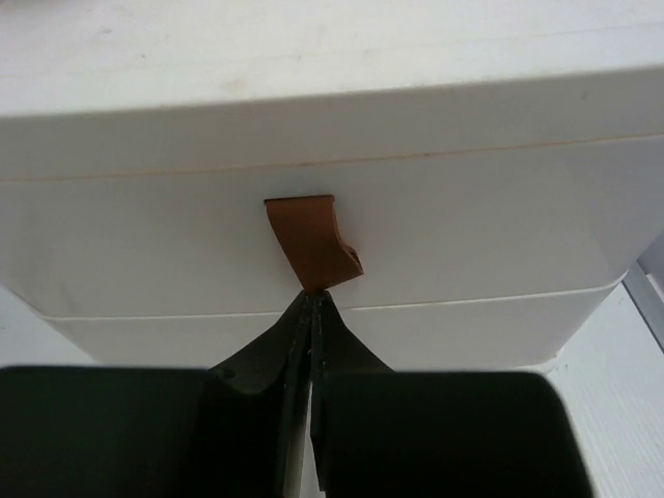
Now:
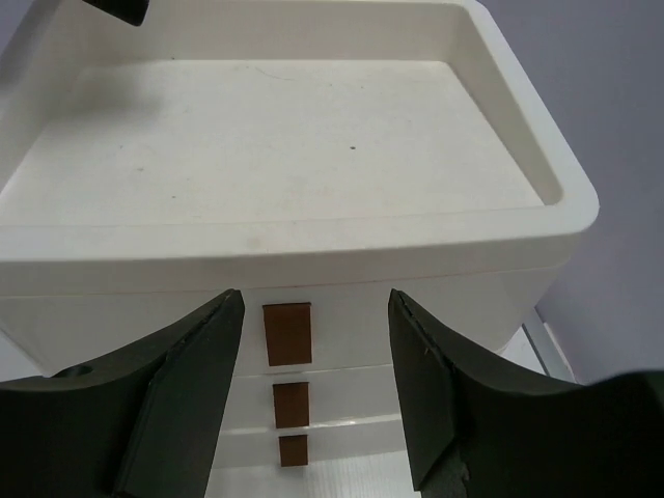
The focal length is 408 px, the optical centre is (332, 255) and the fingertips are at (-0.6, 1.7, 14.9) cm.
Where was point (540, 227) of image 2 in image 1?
out of view
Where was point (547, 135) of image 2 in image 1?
out of view
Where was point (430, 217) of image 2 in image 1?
[517, 43]
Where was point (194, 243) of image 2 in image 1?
[148, 89]
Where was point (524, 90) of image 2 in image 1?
out of view
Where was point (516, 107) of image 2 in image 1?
out of view
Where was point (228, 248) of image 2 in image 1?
[196, 94]
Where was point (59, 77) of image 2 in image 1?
out of view
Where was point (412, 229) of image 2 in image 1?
[487, 60]
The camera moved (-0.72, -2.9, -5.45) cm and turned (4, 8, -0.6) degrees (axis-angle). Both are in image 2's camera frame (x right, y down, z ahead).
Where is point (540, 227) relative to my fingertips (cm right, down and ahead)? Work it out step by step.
Match in image 1: out of view, so can't triangulate
Estimated depth ≈ 16.0 cm
Right of the camera = (x - centre x) · depth / focal length = (540 - 332) · 16.0 / 408 = 8.2 cm
Down from the camera = (y - centre y) · depth / focal length = (227 - 255) · 16.0 / 408 = -1.1 cm
Offset = (right, down, depth) - fingertips = (8.2, -1.1, 16.0) - (-0.6, 1.7, 14.9) = (8.8, -2.8, 1.1) cm
Between the fingers? no
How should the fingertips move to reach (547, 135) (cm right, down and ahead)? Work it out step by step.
Match in image 1: out of view, so can't triangulate
Estimated depth ≈ 19.1 cm
Right of the camera ≈ 10.2 cm
Down from the camera ≈ -5.7 cm
Offset = (right, down, depth) - fingertips = (10.2, -5.7, 19.1) - (-0.6, 1.7, 14.9) = (10.8, -7.4, 4.2) cm
Between the fingers? no
